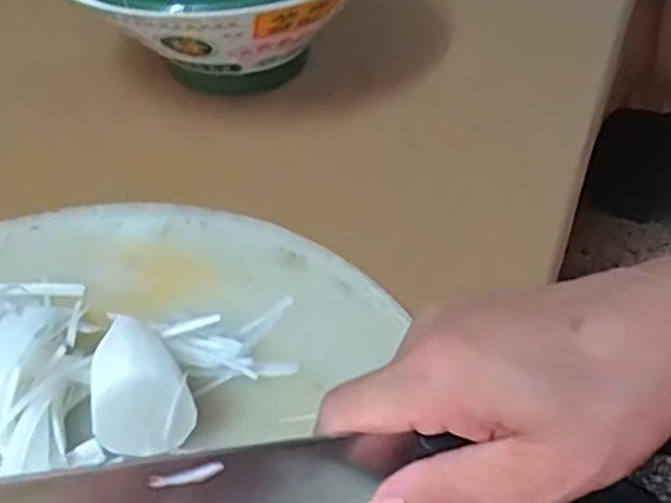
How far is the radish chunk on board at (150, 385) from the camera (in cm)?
32.9
